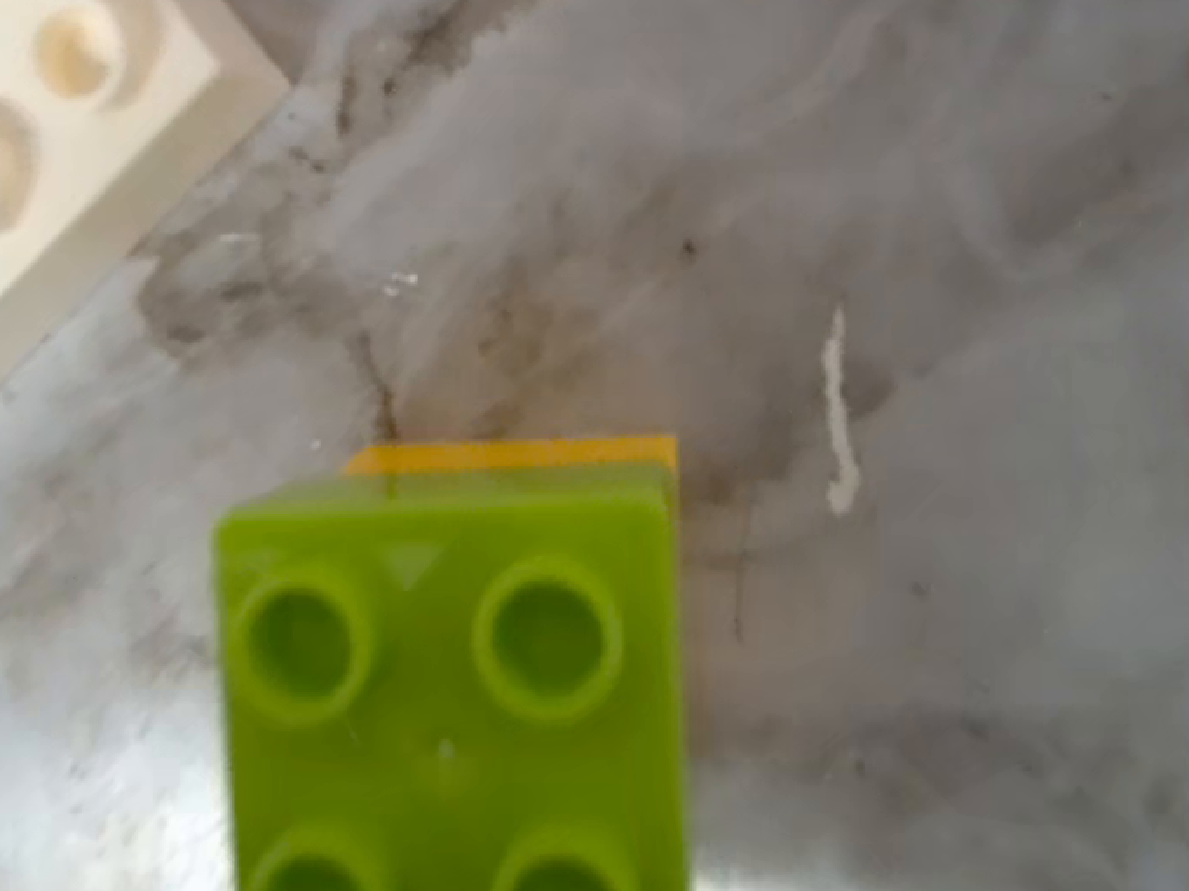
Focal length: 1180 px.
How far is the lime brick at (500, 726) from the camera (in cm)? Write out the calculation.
True span ≈ 3.1 cm
Edge pixels: (226, 738), (684, 719)
Span in the image = √((684 - 226)² + (738 - 719)²) = 458 px
Depth = focal length · true span / span in the image = 1180 · 3.1 / 458 = 8.0 cm
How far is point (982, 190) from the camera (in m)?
0.108
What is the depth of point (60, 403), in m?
0.125
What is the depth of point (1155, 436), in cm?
10.8
